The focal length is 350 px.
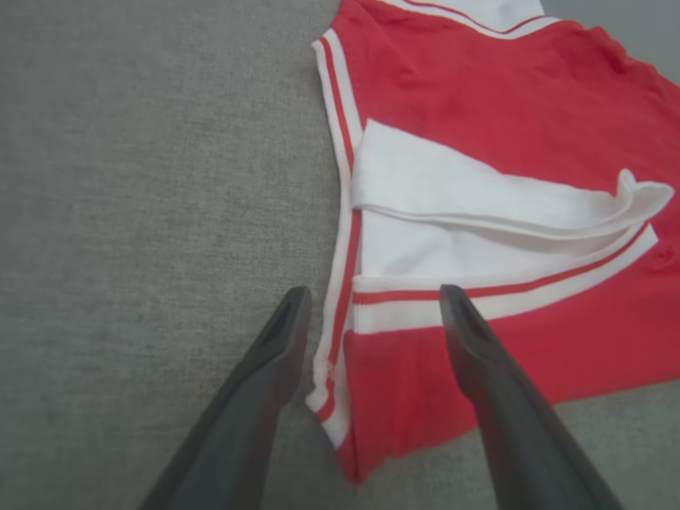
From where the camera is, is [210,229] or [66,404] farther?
[210,229]

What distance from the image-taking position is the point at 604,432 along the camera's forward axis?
12.5 centimetres

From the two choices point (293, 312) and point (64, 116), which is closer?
point (293, 312)

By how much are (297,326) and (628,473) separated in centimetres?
15.0

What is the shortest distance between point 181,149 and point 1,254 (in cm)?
6.4

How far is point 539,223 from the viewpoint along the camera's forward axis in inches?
5.09

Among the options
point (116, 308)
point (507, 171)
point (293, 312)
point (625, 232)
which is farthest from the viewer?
point (507, 171)

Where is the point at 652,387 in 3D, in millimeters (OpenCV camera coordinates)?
(143, 61, 138)

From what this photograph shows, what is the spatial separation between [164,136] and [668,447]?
24.7 centimetres

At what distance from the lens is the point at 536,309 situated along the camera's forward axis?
0.128 meters

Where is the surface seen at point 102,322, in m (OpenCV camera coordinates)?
(-0.070, 0.020, 0.110)

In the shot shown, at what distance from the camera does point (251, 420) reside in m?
0.065

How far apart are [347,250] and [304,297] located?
0.032 meters

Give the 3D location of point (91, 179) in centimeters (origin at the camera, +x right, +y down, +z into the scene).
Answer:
(-8.4, -2.6, 12.8)

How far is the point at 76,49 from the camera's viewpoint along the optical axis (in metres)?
0.154

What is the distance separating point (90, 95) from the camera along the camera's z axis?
0.472ft

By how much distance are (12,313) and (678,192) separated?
0.311 m

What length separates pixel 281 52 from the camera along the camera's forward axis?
0.178 meters

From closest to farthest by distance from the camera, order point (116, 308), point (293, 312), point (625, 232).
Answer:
point (293, 312)
point (116, 308)
point (625, 232)

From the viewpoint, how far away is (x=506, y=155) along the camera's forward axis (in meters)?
0.172

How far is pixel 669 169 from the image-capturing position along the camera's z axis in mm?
200

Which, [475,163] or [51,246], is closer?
[51,246]

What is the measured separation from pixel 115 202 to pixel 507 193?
144 mm
